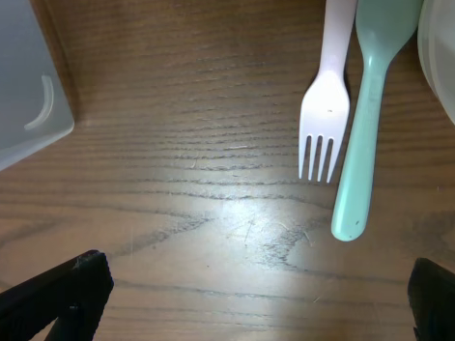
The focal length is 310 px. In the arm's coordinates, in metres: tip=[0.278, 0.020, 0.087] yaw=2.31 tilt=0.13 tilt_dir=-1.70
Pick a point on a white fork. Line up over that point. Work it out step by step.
White fork: pixel (326, 105)
Where the gripper would land: (269, 169)
Error right in the picture: about 0.029 m
Error up in the picture: about 0.040 m
Picture right, in the arm's axes = (cos(yaw), sin(yaw)) = (cos(2.31), sin(2.31)) = (-0.674, 0.739)
Picture up, in the arm's axes = (-sin(yaw), cos(yaw)) = (-0.739, -0.674)
Move = error right * picture right + error up * picture up = 0.029 * (-0.674, 0.739) + 0.040 * (-0.739, -0.674) = (-0.049, -0.006) m
New position = tip + move = (0.278, 0.020) + (-0.049, -0.006) = (0.229, 0.014) m
Length of the move = sqrt((-0.049)^2 + (-0.006)^2) = 0.049 m
Already lined up (within 0.02 m)? 0.049 >= 0.02, so no
